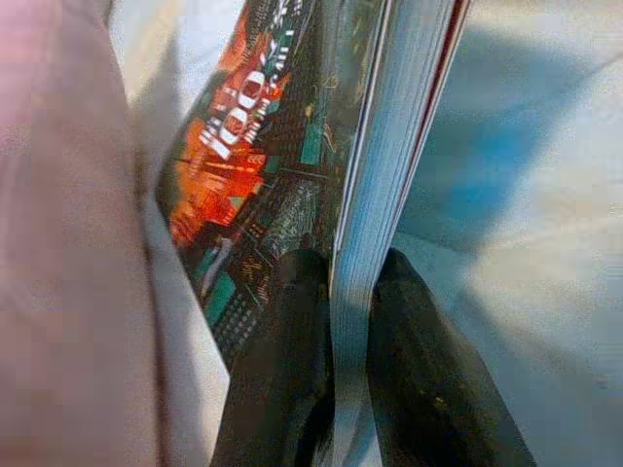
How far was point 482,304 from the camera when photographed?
0.097 m

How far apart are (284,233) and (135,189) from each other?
0.182m

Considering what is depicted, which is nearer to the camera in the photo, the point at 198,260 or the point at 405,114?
the point at 405,114

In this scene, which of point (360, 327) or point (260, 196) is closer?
point (360, 327)

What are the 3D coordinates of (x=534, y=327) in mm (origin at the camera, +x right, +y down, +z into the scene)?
(50, 21, 88)

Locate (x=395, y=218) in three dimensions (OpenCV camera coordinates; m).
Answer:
(0.016, -0.002, 0.075)

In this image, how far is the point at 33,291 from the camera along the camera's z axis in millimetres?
159

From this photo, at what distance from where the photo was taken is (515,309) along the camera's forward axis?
92mm

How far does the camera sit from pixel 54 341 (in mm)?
156

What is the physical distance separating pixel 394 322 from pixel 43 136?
206 mm

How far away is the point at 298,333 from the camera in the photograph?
0.066 metres

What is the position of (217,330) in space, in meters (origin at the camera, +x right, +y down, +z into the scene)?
(-0.033, 0.035, 0.143)

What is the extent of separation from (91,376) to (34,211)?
0.244ft

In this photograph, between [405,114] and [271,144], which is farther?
[271,144]

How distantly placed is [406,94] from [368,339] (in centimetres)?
4.5

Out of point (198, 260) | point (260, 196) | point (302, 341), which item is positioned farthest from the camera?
point (198, 260)

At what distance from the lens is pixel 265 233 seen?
0.417 ft

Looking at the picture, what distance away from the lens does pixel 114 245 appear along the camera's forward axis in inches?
8.22

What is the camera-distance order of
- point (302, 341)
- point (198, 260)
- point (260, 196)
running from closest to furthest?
point (302, 341) < point (260, 196) < point (198, 260)

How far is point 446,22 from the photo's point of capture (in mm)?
62

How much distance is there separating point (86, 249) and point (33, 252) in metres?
0.027

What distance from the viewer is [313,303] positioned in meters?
0.070
